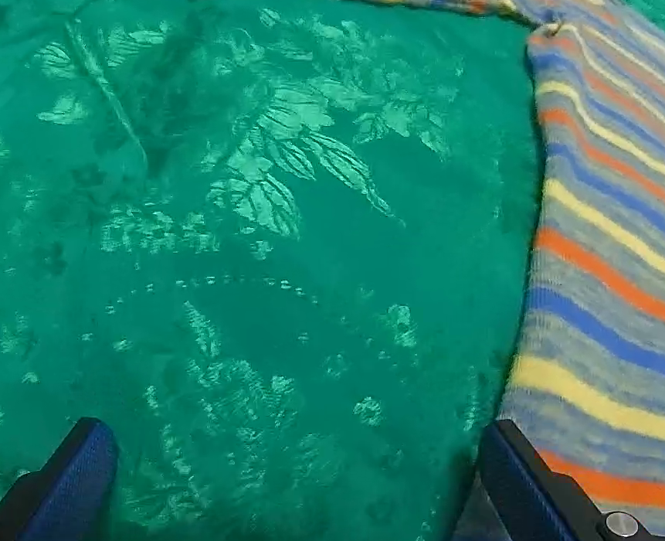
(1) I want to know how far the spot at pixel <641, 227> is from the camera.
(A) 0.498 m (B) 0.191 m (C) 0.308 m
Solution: B
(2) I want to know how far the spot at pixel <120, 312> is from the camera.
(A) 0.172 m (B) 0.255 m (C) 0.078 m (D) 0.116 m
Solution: D
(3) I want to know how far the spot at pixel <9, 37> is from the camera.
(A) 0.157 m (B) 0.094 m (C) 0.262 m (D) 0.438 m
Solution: A
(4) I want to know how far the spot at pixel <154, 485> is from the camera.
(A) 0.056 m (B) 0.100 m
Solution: B
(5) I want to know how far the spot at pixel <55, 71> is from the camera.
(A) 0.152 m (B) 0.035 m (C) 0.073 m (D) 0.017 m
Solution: A
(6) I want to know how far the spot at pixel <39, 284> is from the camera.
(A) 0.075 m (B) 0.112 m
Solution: B
